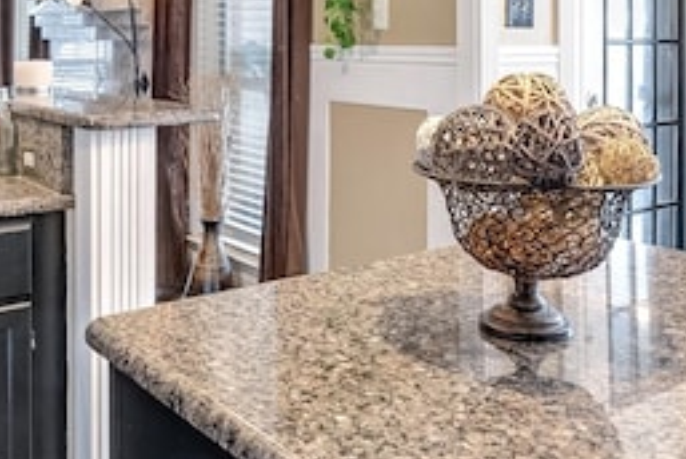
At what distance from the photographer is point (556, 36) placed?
2.87m

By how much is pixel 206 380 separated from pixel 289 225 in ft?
7.70

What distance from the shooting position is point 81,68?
13.8ft

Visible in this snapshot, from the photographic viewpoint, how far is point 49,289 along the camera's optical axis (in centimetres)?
203

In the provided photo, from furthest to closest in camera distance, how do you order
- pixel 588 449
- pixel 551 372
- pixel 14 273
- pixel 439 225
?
pixel 439 225
pixel 14 273
pixel 551 372
pixel 588 449

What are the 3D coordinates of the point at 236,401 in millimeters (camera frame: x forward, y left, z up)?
(795, 96, -147)

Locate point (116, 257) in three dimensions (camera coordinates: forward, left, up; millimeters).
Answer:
(2032, 528, -63)

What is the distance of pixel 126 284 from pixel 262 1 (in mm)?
1717

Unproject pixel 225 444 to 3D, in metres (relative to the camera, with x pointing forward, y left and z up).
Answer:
(0.76, 0.10, -0.17)

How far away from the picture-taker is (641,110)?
11.2 feet

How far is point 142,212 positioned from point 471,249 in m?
1.29

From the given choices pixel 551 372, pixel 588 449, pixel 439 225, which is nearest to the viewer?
pixel 588 449

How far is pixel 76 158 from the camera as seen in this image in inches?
78.5

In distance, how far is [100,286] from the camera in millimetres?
2022

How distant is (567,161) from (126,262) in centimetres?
141

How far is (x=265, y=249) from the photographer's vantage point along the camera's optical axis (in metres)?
3.22

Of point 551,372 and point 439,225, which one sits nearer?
point 551,372

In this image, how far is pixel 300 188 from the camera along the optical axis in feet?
10.4

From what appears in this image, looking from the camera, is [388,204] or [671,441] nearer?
[671,441]

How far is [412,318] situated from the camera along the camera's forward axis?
3.47ft

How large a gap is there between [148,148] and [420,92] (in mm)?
1041

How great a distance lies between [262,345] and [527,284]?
285mm
